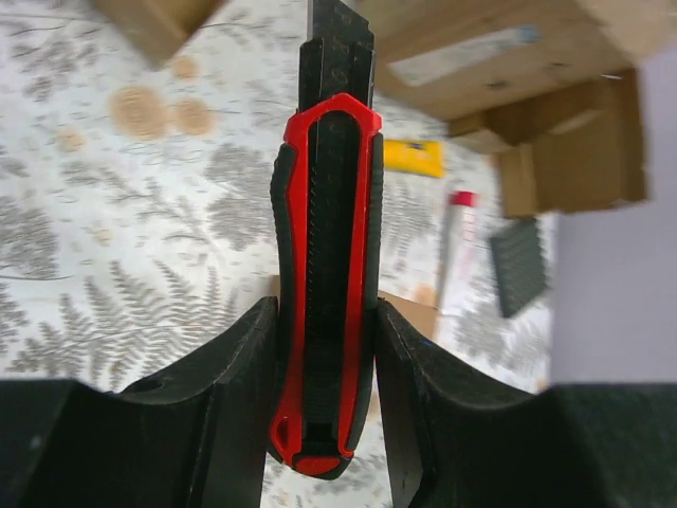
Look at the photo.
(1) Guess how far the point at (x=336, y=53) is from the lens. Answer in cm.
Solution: approx. 10.8 centimetres
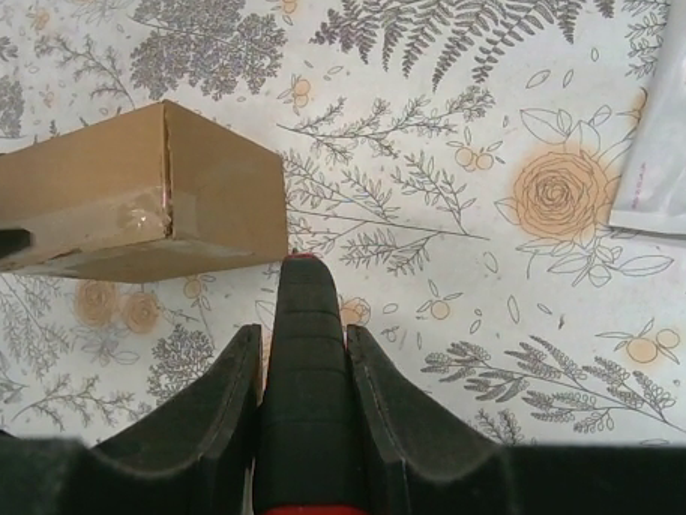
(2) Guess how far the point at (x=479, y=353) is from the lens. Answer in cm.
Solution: approx. 28.3 centimetres
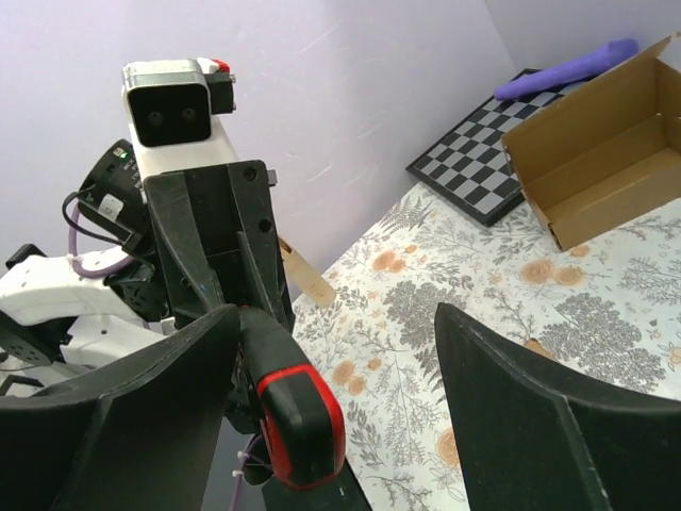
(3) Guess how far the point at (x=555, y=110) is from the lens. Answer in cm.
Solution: approx. 46.1 centimetres
